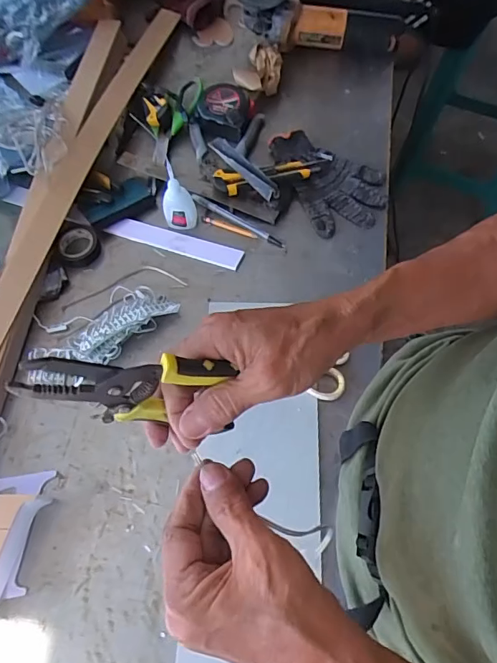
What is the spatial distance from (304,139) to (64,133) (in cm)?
35.5

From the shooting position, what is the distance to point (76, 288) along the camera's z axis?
0.63m

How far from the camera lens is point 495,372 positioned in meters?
0.31

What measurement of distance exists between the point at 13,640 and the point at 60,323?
34.6 centimetres

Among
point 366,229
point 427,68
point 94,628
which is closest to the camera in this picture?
point 94,628

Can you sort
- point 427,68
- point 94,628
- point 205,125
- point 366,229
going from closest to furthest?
point 94,628
point 366,229
point 205,125
point 427,68

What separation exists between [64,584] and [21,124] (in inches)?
24.58

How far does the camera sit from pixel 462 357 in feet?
1.15

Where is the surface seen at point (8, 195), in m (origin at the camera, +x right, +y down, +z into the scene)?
(-0.352, -0.200, 0.686)

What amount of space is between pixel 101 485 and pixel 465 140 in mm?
1726

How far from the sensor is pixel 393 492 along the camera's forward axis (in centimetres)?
31.7

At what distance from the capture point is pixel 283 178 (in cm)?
66.5

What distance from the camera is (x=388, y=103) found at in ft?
2.52

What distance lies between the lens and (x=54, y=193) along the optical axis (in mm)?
626

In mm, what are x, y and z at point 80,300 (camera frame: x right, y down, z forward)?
(-223, -41, 618)

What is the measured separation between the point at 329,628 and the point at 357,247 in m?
0.50

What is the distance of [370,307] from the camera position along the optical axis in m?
0.30

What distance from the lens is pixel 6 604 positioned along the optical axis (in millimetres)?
471

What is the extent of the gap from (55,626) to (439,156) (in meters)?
1.77

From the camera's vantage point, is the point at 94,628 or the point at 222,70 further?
the point at 222,70

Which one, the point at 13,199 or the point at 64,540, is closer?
the point at 64,540

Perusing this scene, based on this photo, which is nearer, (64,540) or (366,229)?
(64,540)

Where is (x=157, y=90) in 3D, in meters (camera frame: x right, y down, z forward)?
(-0.141, -0.376, 0.729)
